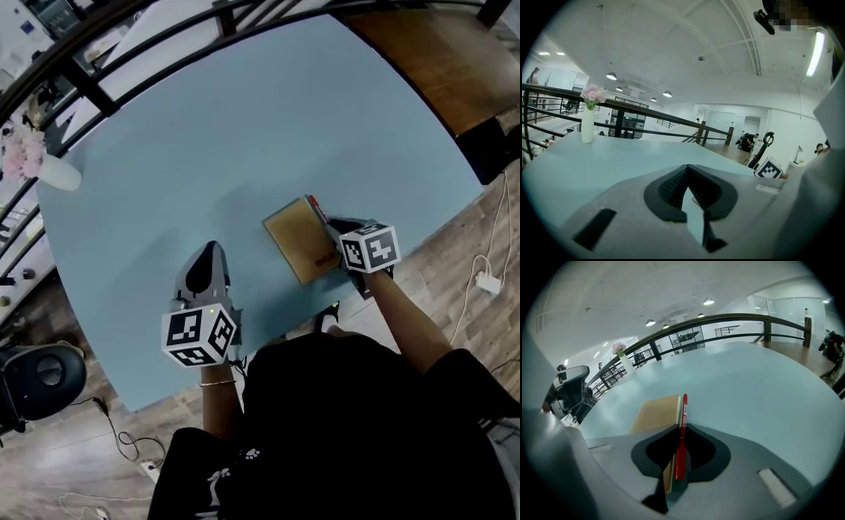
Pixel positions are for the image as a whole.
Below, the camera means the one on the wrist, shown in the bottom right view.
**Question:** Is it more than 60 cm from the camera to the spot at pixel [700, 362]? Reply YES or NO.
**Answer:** NO

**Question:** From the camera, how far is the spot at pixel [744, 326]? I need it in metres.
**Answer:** It's 1.453 m away.

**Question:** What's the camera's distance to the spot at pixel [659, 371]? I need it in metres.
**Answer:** That's 0.426 m.

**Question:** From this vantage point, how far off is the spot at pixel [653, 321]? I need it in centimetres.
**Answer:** Its depth is about 299.9 cm.

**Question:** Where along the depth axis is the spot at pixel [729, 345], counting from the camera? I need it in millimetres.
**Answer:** The spot at pixel [729, 345] sits about 493 mm away.

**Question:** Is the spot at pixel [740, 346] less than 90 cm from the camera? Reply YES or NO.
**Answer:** YES

